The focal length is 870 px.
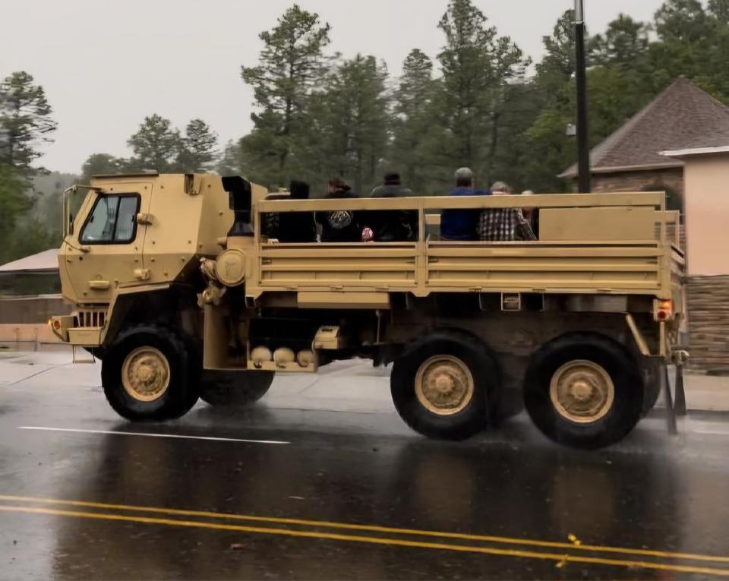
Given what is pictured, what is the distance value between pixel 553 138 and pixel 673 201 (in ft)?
34.3

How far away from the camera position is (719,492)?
7.08m

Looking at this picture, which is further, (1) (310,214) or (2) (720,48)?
(2) (720,48)

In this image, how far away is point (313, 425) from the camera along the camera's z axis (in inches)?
401

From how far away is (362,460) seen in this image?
27.1 ft

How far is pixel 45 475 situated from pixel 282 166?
25139 mm

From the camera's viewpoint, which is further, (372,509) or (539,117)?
(539,117)

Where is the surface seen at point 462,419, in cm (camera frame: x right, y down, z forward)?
(102, 134, 909)

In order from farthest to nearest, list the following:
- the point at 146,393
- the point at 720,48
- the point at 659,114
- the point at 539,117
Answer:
the point at 720,48 > the point at 539,117 > the point at 659,114 > the point at 146,393

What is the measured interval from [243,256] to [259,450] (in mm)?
2214

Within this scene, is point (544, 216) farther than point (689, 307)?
No

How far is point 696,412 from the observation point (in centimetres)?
1070

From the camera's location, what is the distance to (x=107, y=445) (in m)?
9.05

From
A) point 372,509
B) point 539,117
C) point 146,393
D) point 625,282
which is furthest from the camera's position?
point 539,117

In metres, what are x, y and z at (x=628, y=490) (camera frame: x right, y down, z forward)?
(2.16, 1.64, 7.17)

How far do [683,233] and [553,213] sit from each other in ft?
29.5

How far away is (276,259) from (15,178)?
34.4 m

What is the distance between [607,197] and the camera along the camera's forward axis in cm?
852

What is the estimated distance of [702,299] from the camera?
545 inches

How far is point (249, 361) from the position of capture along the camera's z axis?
9.97m

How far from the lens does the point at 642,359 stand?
891 cm

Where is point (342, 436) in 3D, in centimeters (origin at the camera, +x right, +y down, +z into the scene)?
(-24, 159, 952)

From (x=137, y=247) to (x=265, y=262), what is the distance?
1.85m
